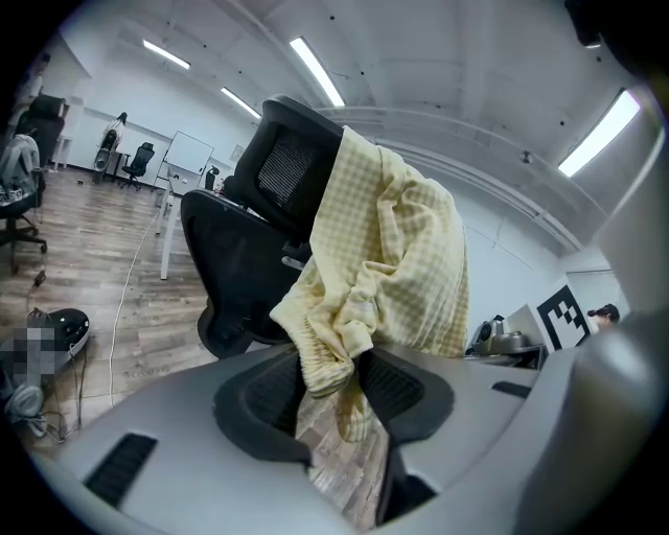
- Who is nearer to the camera, point (x=451, y=301) or point (x=277, y=195)?
= point (x=451, y=301)
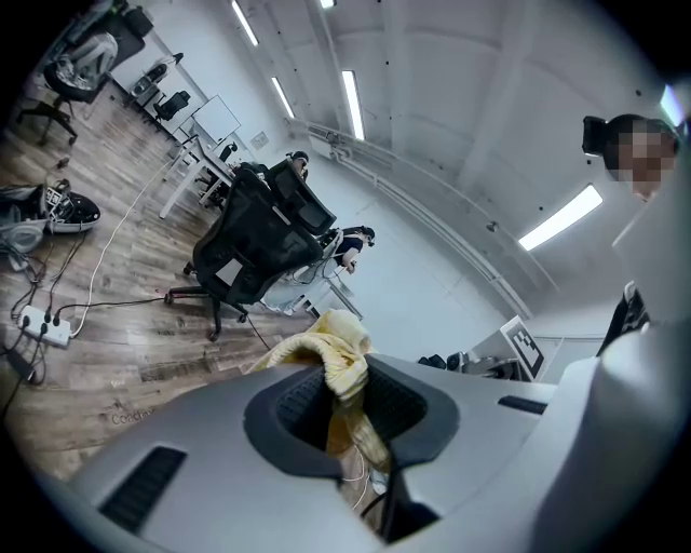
- Who is nearer to the camera, point (x=314, y=125) or point (x=278, y=320)?
= point (x=278, y=320)
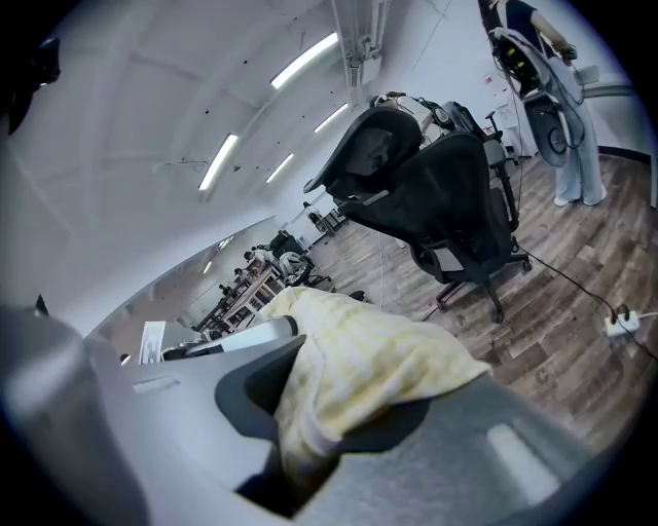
- Who is nearer to the camera, point (x=353, y=115) or point (x=369, y=284)?
= point (x=369, y=284)
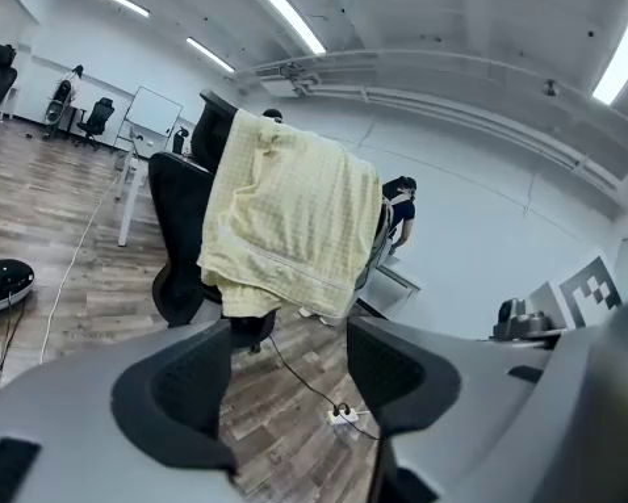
- Who is nearer to the camera, point (x=247, y=129) or point (x=171, y=145)?
= point (x=247, y=129)
